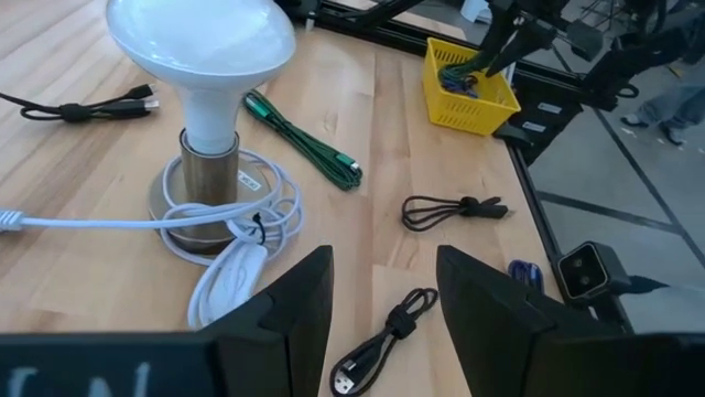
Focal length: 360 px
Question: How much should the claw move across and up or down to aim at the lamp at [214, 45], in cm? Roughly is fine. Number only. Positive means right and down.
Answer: (-8, -7)

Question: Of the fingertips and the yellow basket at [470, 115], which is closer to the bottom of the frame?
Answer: the fingertips

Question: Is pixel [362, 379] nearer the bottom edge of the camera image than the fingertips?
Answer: yes

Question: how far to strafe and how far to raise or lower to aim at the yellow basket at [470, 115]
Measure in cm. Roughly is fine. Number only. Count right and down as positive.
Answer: (14, 0)

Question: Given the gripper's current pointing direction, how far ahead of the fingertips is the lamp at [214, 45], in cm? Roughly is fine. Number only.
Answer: 10

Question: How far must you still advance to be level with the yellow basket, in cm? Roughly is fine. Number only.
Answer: 38

